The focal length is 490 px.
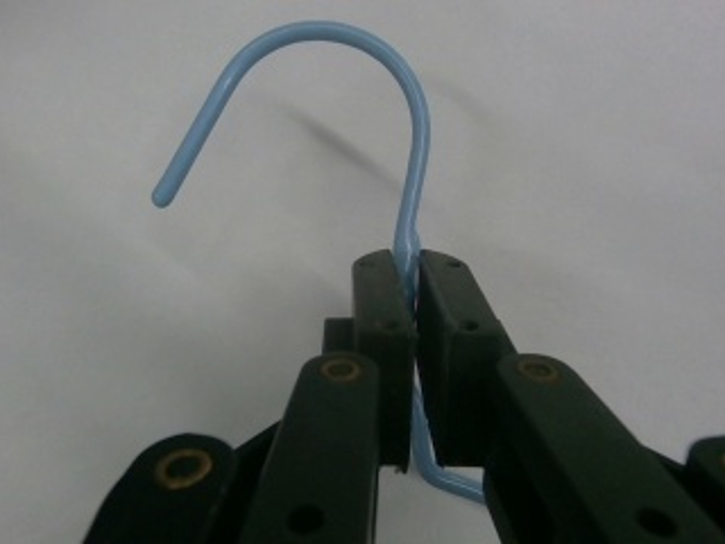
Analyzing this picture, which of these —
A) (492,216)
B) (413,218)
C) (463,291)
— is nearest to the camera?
(463,291)

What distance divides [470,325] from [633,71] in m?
0.13

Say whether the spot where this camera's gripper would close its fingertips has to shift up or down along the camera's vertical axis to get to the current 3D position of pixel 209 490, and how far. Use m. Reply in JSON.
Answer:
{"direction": "down", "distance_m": 0.017}

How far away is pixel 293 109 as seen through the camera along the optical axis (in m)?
0.15

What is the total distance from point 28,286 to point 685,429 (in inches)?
7.49

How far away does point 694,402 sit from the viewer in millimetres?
137

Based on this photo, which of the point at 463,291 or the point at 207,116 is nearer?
the point at 463,291

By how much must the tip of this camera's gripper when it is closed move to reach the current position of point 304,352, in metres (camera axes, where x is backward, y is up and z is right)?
(-0.026, -0.016, -0.024)

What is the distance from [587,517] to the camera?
0.05 m

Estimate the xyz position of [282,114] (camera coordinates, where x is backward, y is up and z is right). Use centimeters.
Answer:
(-15.2, 4.9, -2.5)

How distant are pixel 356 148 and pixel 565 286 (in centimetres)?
7.4

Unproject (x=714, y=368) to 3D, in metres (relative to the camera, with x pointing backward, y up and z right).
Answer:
(-0.138, -0.027, 0.099)

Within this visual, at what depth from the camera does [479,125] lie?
15.1cm

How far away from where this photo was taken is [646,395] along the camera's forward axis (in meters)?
0.14

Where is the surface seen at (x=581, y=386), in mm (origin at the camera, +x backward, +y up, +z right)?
(-68, -16, 30)

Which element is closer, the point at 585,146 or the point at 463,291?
the point at 463,291

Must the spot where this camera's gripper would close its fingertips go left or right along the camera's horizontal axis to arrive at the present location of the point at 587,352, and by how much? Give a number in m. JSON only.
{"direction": "right", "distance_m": 0.056}

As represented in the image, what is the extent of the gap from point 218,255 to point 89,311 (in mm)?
40

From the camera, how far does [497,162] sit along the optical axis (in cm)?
14.9

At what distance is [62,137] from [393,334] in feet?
0.43

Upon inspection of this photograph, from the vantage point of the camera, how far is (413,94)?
0.487 feet

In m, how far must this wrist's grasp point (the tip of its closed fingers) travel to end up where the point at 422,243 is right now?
0.04

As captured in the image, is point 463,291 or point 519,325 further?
point 519,325

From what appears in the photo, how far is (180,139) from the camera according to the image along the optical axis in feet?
0.49

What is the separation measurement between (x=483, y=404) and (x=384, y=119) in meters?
0.10

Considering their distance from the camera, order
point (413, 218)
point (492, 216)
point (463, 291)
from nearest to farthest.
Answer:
point (463, 291)
point (413, 218)
point (492, 216)

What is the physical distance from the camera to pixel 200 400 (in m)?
0.14
